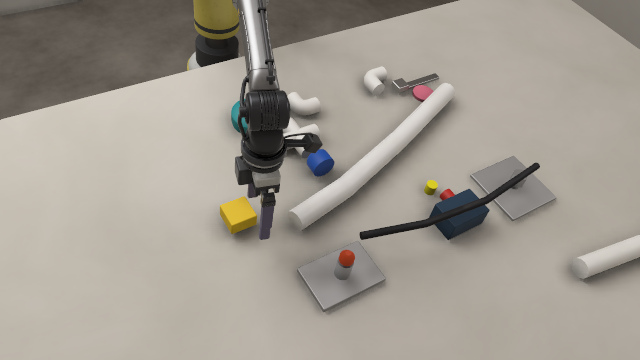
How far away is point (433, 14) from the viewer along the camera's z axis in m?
1.564

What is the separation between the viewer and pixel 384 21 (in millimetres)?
1509

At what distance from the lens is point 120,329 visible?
86.9 centimetres

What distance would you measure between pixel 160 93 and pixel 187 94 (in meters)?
0.057

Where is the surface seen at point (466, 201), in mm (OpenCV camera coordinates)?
(280, 41, 1074)

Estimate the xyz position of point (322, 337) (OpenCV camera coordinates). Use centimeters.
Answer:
(0.4, 25.4, 90.5)

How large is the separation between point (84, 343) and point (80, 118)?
0.489 m

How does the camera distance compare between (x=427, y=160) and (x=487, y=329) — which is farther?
(x=427, y=160)

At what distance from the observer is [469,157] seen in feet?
3.995

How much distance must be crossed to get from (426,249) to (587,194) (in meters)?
0.411

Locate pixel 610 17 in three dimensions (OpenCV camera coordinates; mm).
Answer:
(1358, -760, 2628)

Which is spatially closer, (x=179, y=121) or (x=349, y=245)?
(x=349, y=245)

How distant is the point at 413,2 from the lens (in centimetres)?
294.3

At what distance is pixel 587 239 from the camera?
1.113 meters

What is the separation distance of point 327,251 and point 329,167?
0.187 metres

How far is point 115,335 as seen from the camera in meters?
0.862

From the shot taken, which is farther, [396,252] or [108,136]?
[108,136]

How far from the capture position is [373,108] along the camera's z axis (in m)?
1.278

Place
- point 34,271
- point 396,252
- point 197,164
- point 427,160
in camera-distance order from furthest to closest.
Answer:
point 427,160 > point 197,164 > point 396,252 > point 34,271

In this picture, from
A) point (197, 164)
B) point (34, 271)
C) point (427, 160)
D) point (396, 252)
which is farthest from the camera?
point (427, 160)

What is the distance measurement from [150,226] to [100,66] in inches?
60.60

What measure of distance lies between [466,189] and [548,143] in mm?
273

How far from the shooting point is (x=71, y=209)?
99.6cm
